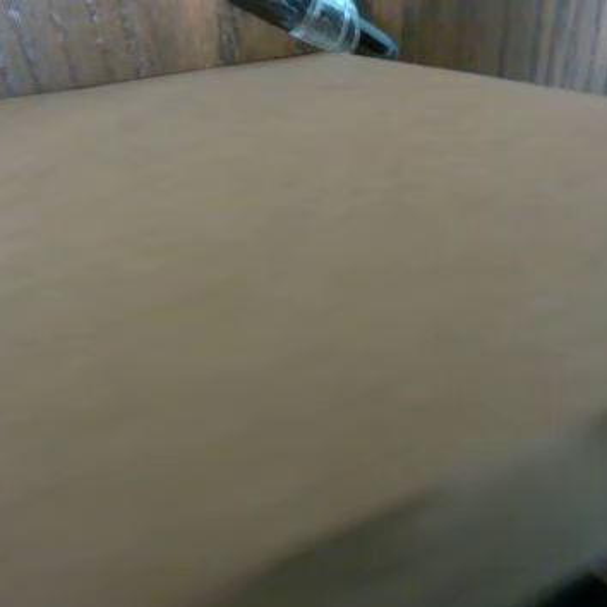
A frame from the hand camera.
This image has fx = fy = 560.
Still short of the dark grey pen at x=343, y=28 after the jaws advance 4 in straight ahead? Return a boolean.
false
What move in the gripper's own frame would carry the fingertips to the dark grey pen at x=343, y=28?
right: 0.2 in, up: 2.9 in and forward: 1.7 in
